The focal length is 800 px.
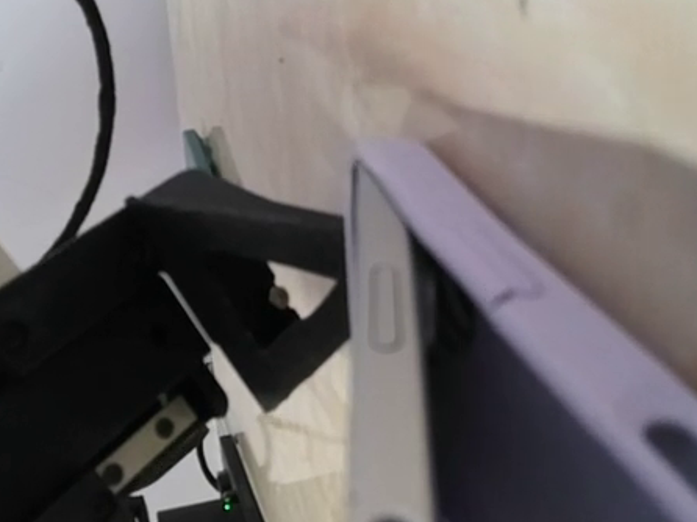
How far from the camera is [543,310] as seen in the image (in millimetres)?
86

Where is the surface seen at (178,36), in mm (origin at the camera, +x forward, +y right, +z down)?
(551, -121, -159)

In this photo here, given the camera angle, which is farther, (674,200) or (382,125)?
(382,125)

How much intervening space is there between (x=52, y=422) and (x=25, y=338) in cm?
2.1

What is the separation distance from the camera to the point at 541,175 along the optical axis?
10.1 centimetres

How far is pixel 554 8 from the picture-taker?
0.092 meters

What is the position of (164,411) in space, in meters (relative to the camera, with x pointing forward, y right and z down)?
(0.216, -0.051, 0.041)

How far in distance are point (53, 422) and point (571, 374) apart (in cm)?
14.8

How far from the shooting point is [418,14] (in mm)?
132

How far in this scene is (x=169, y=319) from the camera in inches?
8.41

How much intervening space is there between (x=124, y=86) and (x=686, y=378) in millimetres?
641

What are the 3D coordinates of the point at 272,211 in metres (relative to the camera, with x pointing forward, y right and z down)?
(0.173, -0.016, -0.011)

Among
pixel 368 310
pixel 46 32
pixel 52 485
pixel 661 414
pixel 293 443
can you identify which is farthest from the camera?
pixel 46 32

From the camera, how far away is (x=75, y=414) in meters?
0.190

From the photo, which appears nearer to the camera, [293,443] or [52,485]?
[52,485]

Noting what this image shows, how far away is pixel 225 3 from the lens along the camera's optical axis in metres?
0.325

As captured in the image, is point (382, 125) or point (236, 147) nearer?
point (382, 125)

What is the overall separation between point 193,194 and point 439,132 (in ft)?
0.275

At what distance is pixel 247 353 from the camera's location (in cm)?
20.7

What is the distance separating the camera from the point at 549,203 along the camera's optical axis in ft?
0.330

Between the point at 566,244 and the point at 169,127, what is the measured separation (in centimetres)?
61.8

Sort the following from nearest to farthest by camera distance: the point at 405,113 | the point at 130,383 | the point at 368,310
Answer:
the point at 368,310 < the point at 405,113 < the point at 130,383
